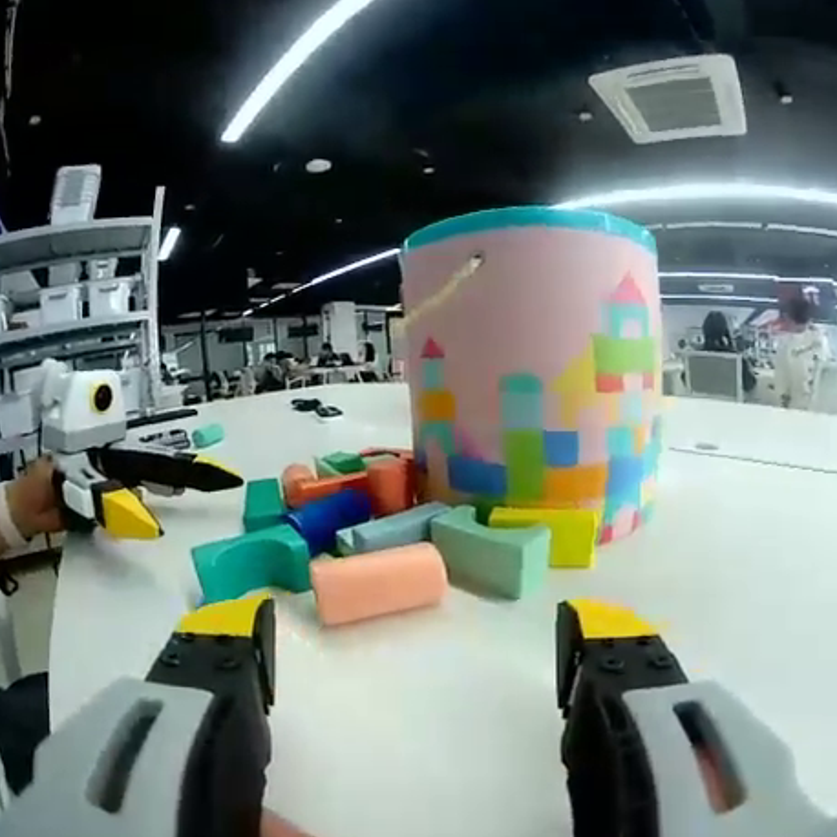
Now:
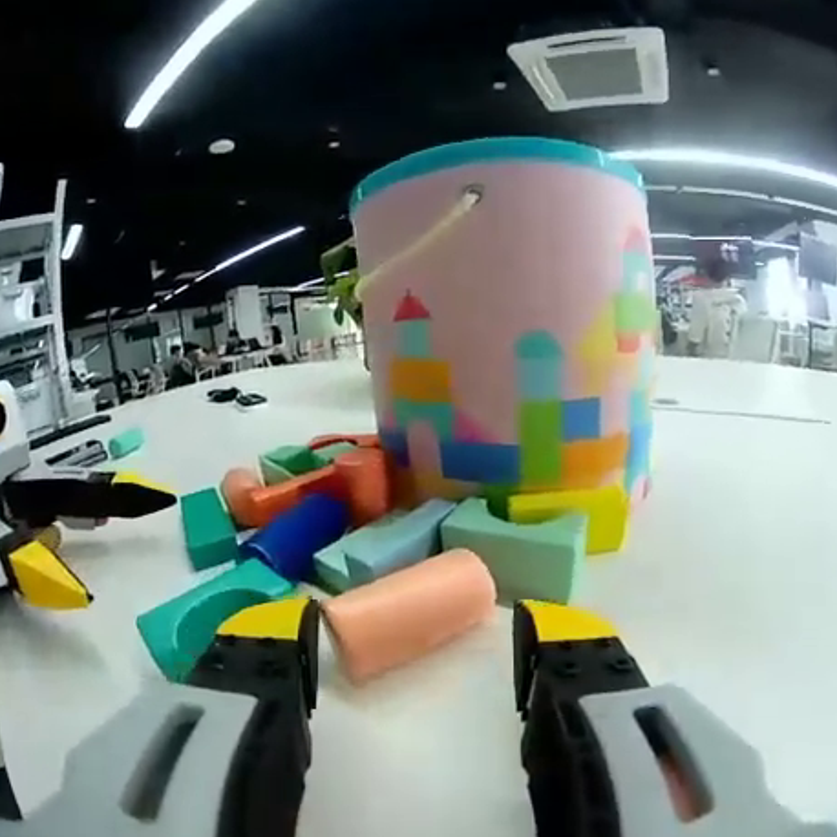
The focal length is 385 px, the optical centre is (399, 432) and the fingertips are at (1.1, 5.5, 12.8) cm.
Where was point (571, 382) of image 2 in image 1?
[551, 416]
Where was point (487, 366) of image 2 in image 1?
[483, 398]
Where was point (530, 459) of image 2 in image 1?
[515, 479]
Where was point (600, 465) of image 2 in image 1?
[577, 490]
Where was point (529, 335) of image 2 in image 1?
[516, 374]
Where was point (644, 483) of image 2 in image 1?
[633, 514]
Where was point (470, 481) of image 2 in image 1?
[468, 492]
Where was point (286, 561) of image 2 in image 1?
[313, 531]
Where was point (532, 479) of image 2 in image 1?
[516, 496]
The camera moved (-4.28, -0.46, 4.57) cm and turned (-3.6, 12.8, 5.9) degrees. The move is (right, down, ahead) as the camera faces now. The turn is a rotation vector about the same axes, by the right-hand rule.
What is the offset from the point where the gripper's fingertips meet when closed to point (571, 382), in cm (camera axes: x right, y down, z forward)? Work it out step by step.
In image 1: (551, 416)
Lens distortion: small
With the camera's turn undone = (551, 416) rotated by (3.6, -12.8, -5.9) degrees = (455, 383)
Disparity in x = 455 - 571 = -116 px
Pixels from centre = 455 - 399 = 56 px
Depth = (focal length × move right - pixels from centre × move ahead) / disparity = (385 × (-4.28) - 56 × 4.57) / (-116) = (-1647.8 - 255.92) / (-116) = -1903.72 / (-116) = 16.4 cm
Right of the camera ≈ 7.9 cm
Down from the camera ≈ -2.3 cm
From the fingertips = (right, down, depth) - fingertips = (7.9, -2.3, 16.4) - (1.1, 5.5, 12.8) = (6.8, -7.8, 3.6) cm
Would closing now pinch that exact spot? no
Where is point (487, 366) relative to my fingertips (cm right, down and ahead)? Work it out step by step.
In image 1: (483, 398)
Lens distortion: small
With the camera's turn undone = (483, 398) rotated by (3.6, -12.8, -5.9) degrees = (391, 370)
Disparity in x = 391 - 487 = -96 px
Pixels from centre = 391 - 399 = -8 px
Depth = (focal length × move right - pixels from centre × move ahead) / disparity = (385 × (-4.28) - (-8) × 4.57) / (-96) = (-1647.8 - (-36.56)) / (-96) = -1611.24 / (-96) = 16.8 cm
Right of the camera = (x - centre x) × depth / focal length = (487 - 399) × 16.8 / 385 = 3.8 cm
Down from the camera = (y - centre y) × depth / focal length = (366 - 432) × 16.8 / 385 = -2.9 cm
From the fingertips = (right, down, depth) - fingertips = (3.8, -2.9, 16.8) - (1.1, 5.5, 12.8) = (2.7, -8.4, 4.0) cm
Would closing now pinch that exact spot? no
